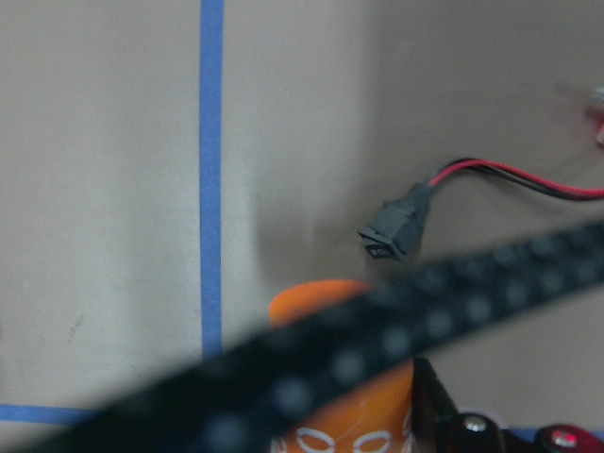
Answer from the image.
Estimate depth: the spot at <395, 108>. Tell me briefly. It's roughly 19.9 cm from the lens.
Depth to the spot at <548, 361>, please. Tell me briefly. 22.2 cm, roughly.
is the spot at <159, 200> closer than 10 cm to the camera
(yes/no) No.
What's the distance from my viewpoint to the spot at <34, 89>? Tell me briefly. Its depth is about 20.0 cm.
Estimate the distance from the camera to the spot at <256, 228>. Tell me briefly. Depth: 21.1 cm.
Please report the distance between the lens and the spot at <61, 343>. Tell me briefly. The spot at <61, 343> sits about 22.4 cm away.
